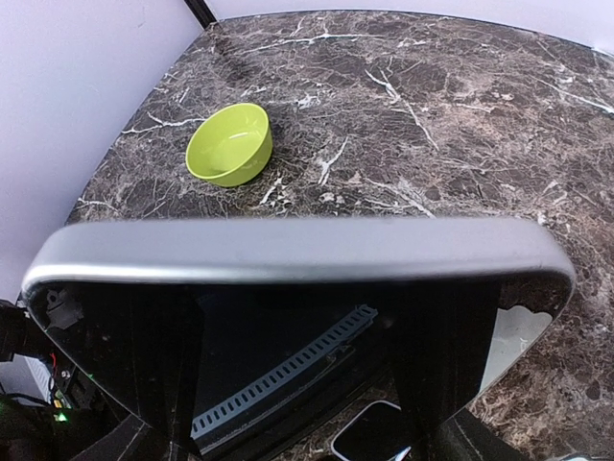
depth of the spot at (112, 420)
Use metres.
0.218
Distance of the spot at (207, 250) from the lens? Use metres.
0.041
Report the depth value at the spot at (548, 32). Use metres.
0.344
